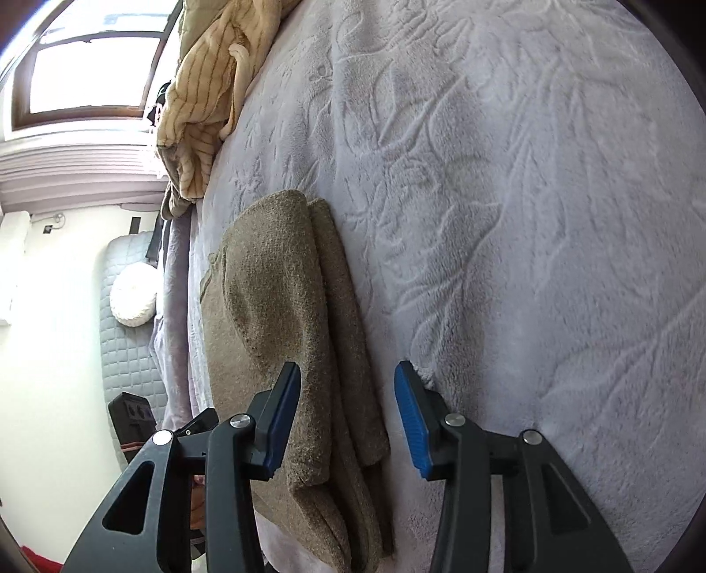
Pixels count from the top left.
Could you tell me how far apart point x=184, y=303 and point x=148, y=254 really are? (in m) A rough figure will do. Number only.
1.06
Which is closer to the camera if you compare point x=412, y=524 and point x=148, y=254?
point x=412, y=524
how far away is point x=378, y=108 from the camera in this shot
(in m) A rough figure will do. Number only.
0.10
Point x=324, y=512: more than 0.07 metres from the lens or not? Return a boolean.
true
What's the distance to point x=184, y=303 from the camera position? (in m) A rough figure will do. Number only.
0.65
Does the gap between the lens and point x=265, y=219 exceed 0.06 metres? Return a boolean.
true
